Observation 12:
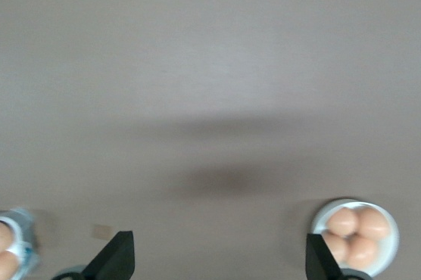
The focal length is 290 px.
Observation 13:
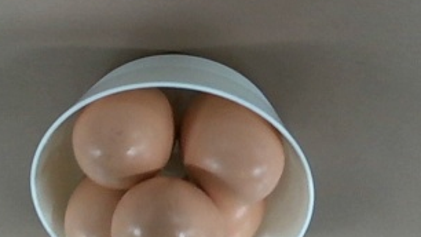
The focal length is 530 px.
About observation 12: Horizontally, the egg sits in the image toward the right.
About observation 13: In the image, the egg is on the left.
